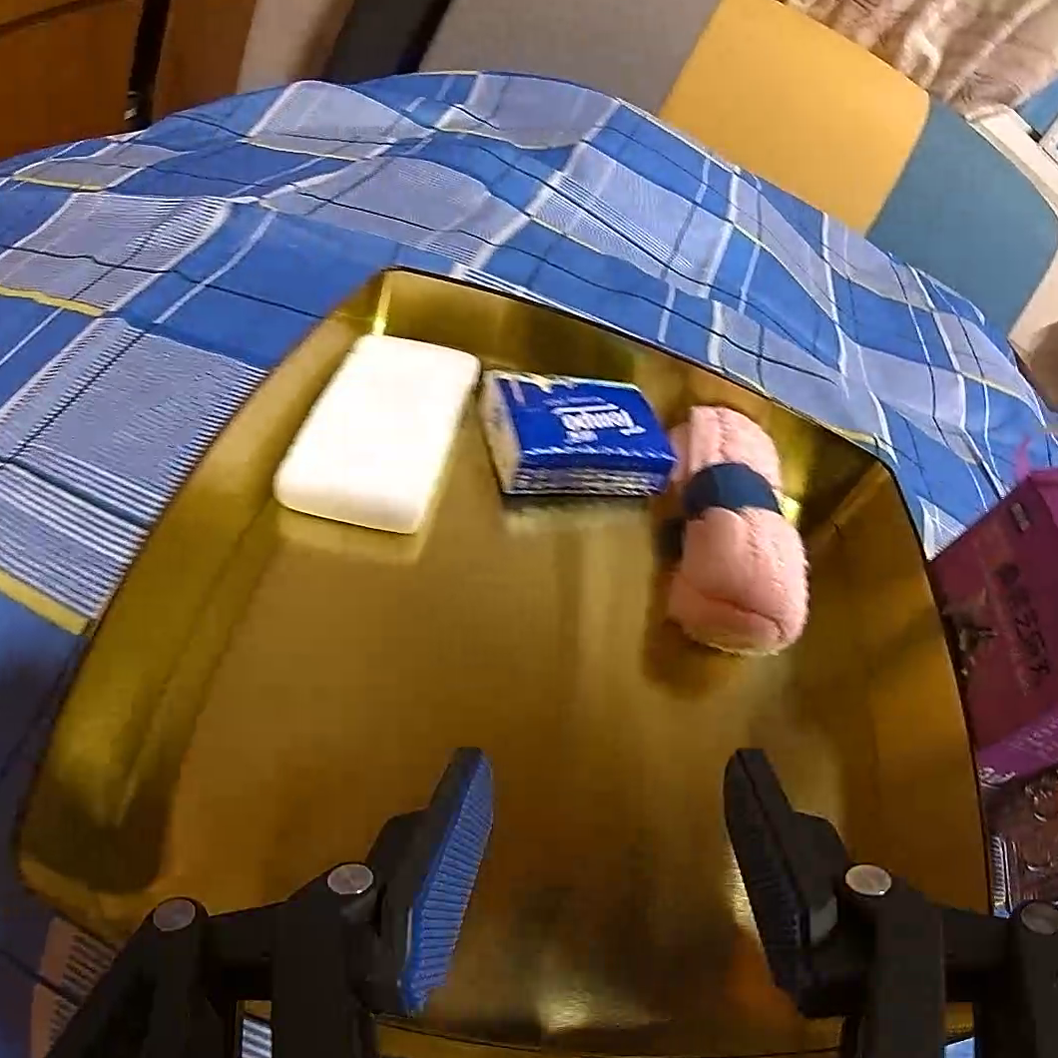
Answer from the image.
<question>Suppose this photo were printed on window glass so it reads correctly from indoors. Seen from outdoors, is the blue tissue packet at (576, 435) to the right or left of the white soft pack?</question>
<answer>left</answer>
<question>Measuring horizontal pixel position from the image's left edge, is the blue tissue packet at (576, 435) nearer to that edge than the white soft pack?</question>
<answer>no</answer>
